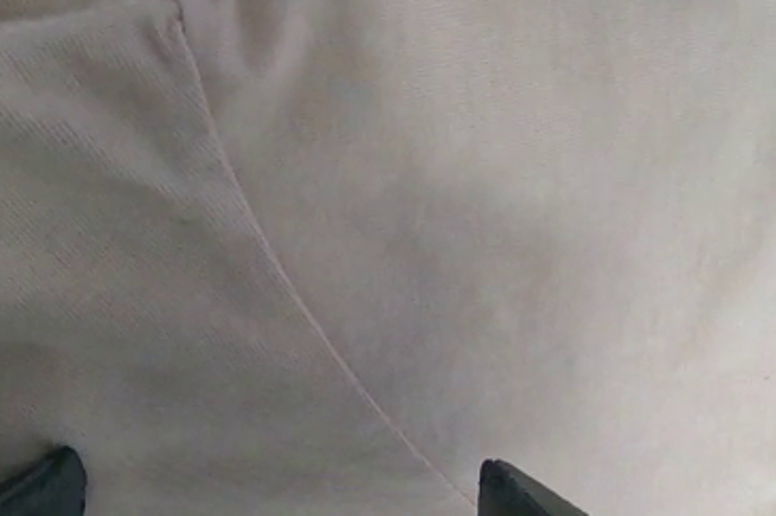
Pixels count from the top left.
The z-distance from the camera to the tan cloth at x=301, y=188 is 141 mm.
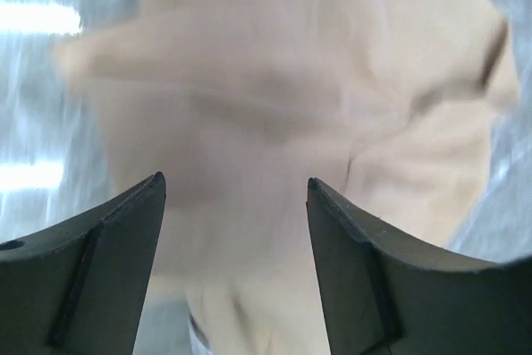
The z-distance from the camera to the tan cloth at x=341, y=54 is 212 mm.
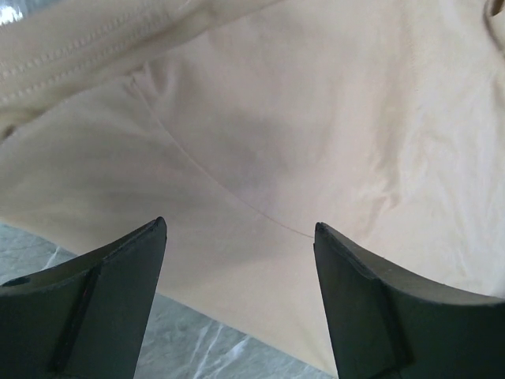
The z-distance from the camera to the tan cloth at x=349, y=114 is 213 mm.
